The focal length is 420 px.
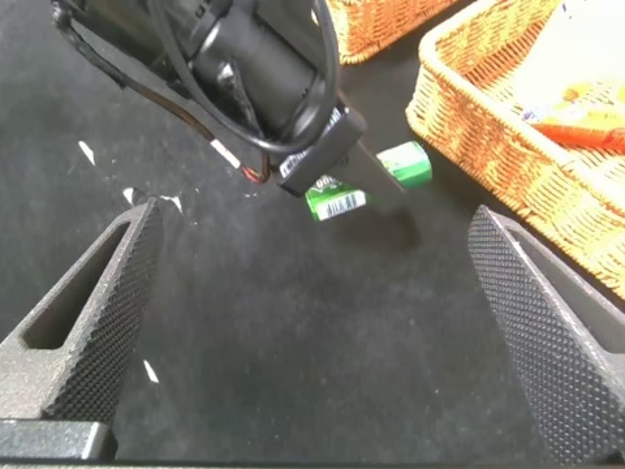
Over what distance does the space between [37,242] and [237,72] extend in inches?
9.43

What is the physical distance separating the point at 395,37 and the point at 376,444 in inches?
13.24

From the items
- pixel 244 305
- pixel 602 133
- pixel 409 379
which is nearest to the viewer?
pixel 409 379

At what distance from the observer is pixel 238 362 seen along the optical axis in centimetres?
27.3

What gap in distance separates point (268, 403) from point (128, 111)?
0.954 feet

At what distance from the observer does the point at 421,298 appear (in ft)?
0.946

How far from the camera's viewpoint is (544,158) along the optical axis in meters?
0.264

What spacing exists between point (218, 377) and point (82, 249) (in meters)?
0.150

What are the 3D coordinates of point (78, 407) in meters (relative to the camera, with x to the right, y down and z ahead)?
(-0.045, 0.034, 0.078)

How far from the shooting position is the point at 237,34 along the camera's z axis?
18.8cm

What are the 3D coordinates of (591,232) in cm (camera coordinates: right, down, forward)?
(17.1, -0.1, 27.0)

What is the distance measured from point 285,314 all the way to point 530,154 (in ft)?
0.608

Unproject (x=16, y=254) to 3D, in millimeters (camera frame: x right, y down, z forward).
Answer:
(-234, 16, 316)

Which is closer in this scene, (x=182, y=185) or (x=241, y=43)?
(x=241, y=43)

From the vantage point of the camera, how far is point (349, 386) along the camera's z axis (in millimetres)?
264

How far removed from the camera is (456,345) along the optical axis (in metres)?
0.273

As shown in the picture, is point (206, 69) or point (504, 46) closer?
point (206, 69)

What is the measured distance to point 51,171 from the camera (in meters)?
0.352

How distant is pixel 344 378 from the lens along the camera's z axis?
0.873ft

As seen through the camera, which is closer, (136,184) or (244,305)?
(244,305)

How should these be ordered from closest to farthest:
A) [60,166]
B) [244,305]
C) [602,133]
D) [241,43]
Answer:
[241,43] → [244,305] → [602,133] → [60,166]

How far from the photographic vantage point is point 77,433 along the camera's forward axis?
0.066 m

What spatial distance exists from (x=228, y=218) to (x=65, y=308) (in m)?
0.236
